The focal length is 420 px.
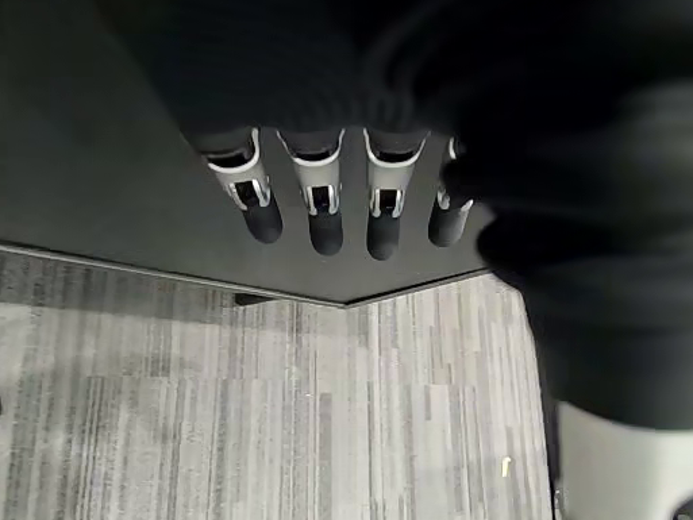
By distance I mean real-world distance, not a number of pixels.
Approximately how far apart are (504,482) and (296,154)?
3.949 ft

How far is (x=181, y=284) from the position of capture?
66.7cm

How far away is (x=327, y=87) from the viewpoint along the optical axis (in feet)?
0.22

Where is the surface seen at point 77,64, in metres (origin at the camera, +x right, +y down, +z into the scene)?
(-0.108, -0.079, 0.183)

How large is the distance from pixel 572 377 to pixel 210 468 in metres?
0.67

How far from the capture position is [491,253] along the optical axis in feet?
0.24

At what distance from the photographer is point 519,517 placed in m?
1.07

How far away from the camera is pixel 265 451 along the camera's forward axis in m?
0.68

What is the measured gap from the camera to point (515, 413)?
3.921ft

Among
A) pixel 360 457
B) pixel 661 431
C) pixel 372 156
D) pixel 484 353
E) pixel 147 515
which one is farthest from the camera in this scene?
pixel 484 353

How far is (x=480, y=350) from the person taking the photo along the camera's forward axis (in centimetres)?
116.7

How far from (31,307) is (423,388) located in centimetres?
76.3

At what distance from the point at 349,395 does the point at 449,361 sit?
0.35 metres

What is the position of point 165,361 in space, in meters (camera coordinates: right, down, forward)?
(-0.263, 0.149, 0.618)

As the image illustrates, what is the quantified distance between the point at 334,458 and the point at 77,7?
0.76 m

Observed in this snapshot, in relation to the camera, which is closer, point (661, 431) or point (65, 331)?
point (661, 431)

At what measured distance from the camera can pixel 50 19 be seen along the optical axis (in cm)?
16.3

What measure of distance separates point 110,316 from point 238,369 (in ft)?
0.67

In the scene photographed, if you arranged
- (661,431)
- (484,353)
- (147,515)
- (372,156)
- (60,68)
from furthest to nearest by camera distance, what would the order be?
1. (484,353)
2. (147,515)
3. (60,68)
4. (372,156)
5. (661,431)

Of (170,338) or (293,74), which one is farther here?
(170,338)

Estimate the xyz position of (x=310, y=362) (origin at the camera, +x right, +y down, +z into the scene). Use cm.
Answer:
(-6.8, 19.5, 78.9)

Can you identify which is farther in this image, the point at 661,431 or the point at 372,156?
the point at 372,156

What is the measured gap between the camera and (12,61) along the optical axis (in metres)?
0.18
